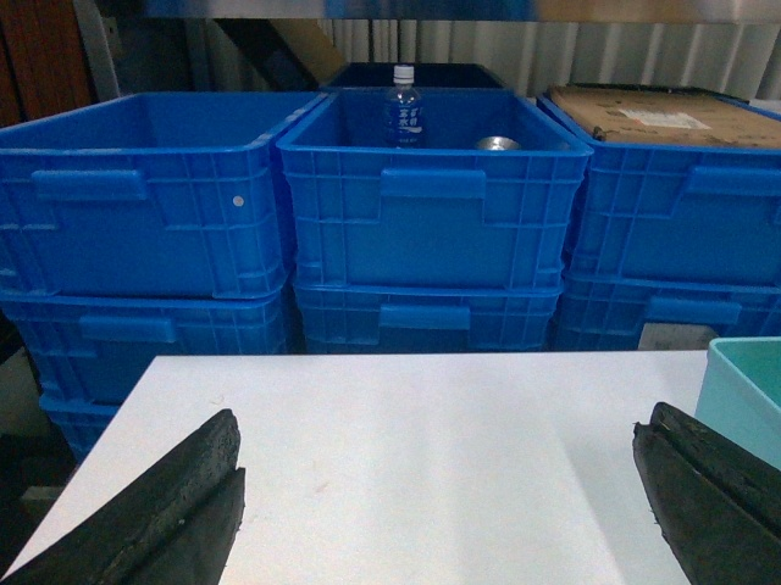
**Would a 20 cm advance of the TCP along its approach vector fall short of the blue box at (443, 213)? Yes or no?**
Yes.

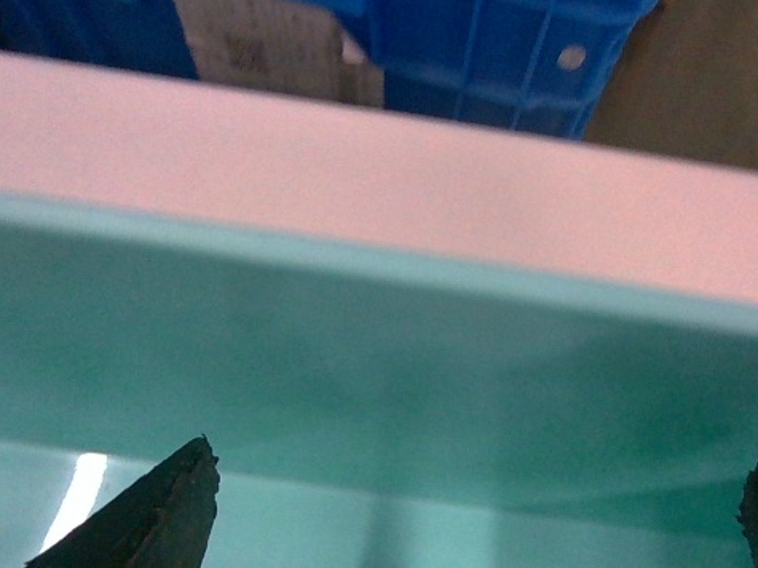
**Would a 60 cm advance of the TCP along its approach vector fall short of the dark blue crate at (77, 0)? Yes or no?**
No.

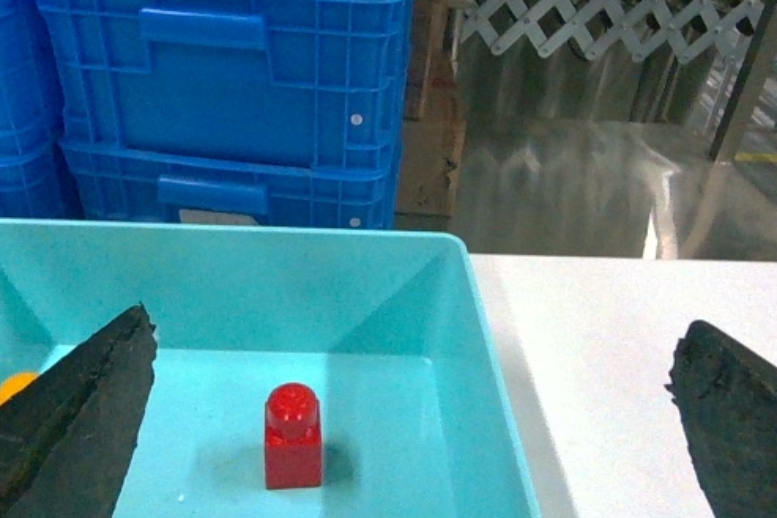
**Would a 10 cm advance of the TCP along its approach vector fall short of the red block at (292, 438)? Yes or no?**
Yes.

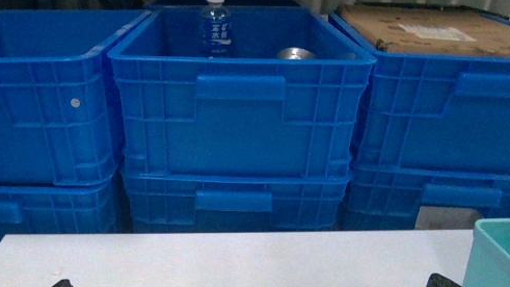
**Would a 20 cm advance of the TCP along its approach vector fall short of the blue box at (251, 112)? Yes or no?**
Yes.

